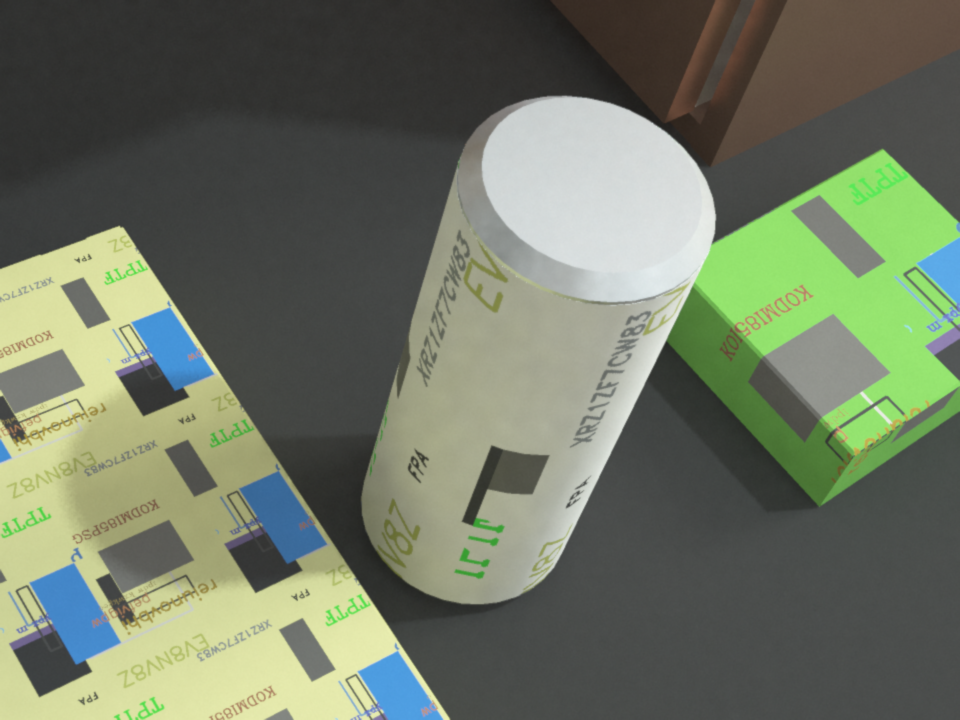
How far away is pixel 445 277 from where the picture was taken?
37.8 cm

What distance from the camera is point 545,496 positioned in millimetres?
416

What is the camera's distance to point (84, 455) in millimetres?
428

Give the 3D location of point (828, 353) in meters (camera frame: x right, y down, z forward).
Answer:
(0.093, -0.002, 0.496)

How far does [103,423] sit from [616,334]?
135 mm

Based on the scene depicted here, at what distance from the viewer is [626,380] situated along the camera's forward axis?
386mm

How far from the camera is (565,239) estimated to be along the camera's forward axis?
35.7 cm

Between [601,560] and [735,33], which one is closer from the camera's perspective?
[601,560]

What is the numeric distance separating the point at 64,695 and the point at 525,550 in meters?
0.111

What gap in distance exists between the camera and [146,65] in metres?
0.541

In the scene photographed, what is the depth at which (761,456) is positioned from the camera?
19.89 inches

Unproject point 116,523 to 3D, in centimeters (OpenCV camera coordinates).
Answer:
(-8.2, 3.7, 42.0)

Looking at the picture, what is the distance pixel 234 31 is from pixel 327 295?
0.328 ft

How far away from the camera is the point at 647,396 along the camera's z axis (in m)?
0.509

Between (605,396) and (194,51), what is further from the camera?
(194,51)

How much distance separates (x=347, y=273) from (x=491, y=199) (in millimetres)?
158

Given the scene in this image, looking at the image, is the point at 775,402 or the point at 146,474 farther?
the point at 775,402
